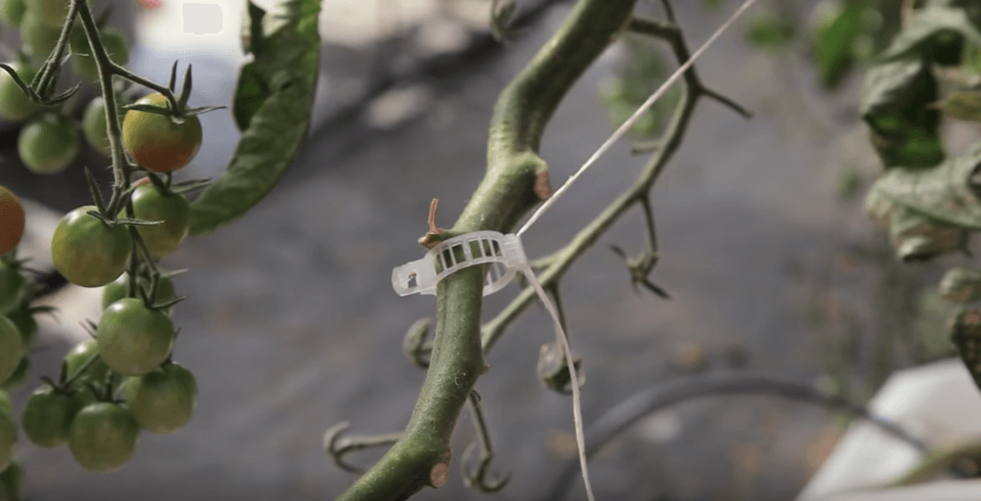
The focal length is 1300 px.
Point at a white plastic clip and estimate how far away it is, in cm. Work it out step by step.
Pixel: (460, 259)
Edge pixels: (392, 279), (524, 249)
Size in pixels = sqrt((524 - 392)^2 + (279 - 249)^2) = 135 px
Real size ≈ 3.5 cm
Distance = focal length * real size / size in pixels = 1300 * 3.5 / 135 = 33.7 cm
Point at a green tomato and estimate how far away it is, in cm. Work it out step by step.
Pixel: (89, 248)
Edge pixels: (57, 226), (123, 270)
Size in pixels = sqrt((123 - 57)^2 + (270 - 226)^2) = 79 px
Real size ≈ 2.0 cm
Distance = focal length * real size / size in pixels = 1300 * 2.0 / 79 = 32.9 cm
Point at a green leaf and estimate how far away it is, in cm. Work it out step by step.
Pixel: (902, 113)
Edge pixels: (891, 60), (914, 166)
Size in pixels = sqrt((914 - 891)^2 + (166 - 60)^2) = 108 px
Real size ≈ 4.5 cm
Distance = focal length * real size / size in pixels = 1300 * 4.5 / 108 = 54.2 cm
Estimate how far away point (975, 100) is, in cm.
47.6
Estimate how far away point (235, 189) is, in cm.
39.5
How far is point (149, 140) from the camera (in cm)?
33.3
